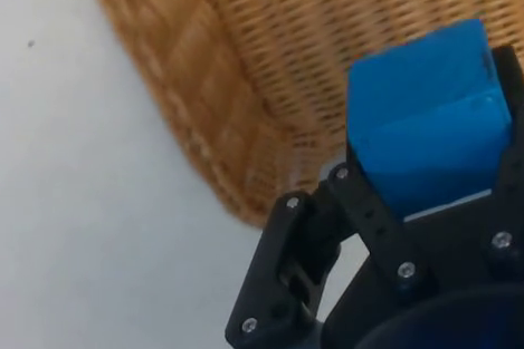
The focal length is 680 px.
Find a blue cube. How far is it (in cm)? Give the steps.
Location: (410, 138)
Opposite edges: (352, 146), (503, 96)
Apparent size = sqrt((503 - 352)^2 + (146 - 96)^2) = 159 px
True size ≈ 4.1 cm
Distance = focal length * true size / apparent size = 680 * 4.1 / 159 = 17.5 cm
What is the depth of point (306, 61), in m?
0.36
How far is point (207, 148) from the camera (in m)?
0.34
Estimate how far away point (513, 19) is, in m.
0.35
